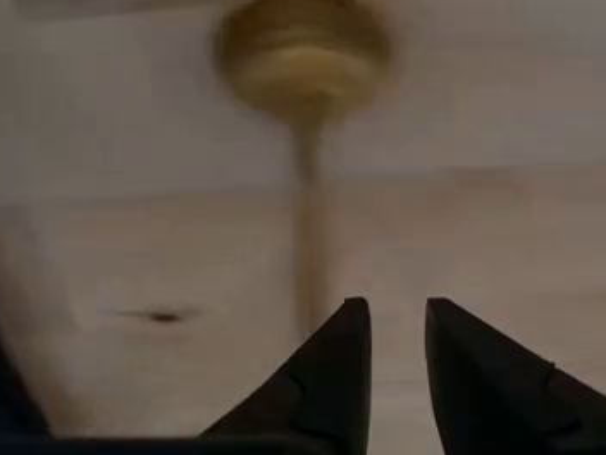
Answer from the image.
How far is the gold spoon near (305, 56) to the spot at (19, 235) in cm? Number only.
11.0
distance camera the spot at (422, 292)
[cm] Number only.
18.3
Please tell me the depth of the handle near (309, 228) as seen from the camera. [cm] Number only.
17.2
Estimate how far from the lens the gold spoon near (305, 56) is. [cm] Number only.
13.7
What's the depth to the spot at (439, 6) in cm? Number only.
13.3
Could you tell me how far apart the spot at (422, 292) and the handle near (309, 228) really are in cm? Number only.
4.5
